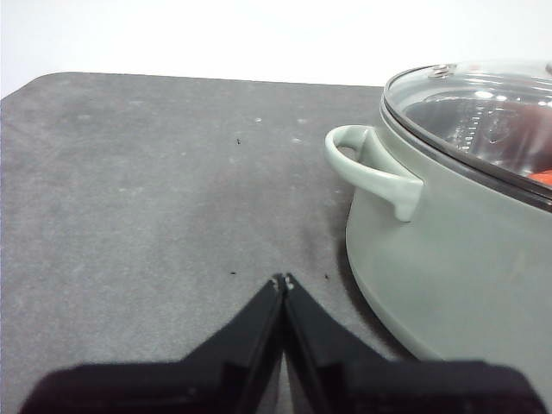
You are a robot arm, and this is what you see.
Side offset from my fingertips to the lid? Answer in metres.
The horizontal offset in the image from the tool tip to the lid is 0.163 m to the right.

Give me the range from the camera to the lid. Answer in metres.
From the viewpoint of this photo, the lid is 0.318 m away.

